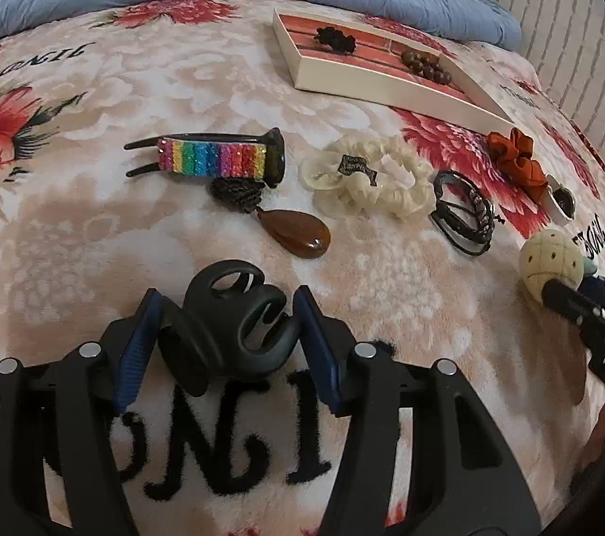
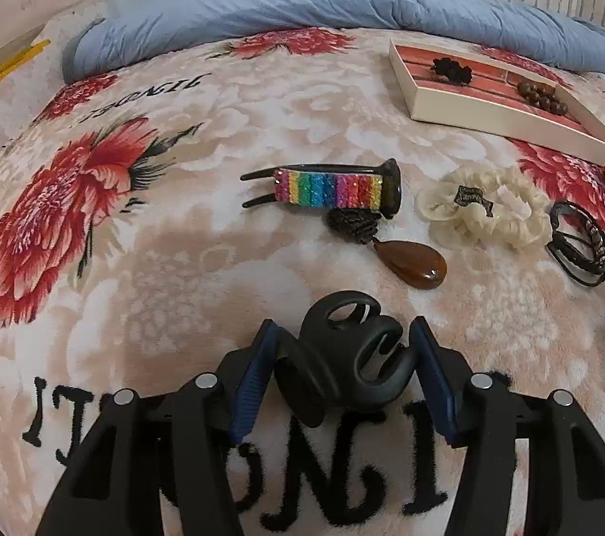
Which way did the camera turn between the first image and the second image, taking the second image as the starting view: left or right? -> right
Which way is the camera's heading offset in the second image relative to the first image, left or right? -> left
